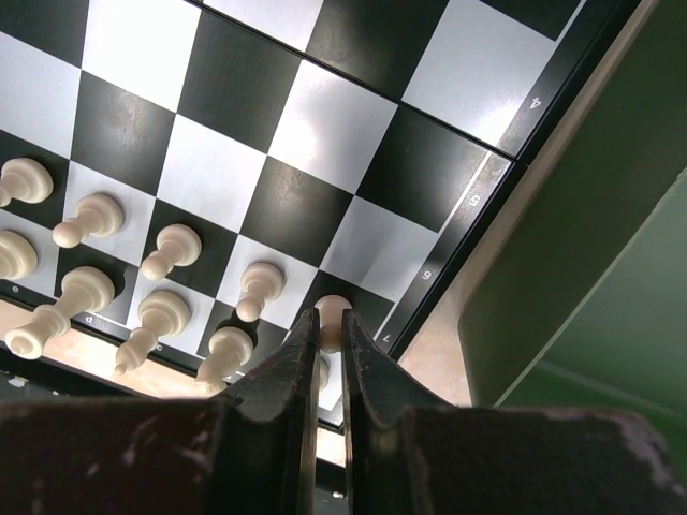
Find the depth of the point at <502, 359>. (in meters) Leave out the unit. 0.127
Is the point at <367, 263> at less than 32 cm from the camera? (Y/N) Y.
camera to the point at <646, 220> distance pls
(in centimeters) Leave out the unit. 9.2
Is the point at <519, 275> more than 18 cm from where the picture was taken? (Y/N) N.
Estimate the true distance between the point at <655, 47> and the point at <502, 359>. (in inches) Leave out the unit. 3.7
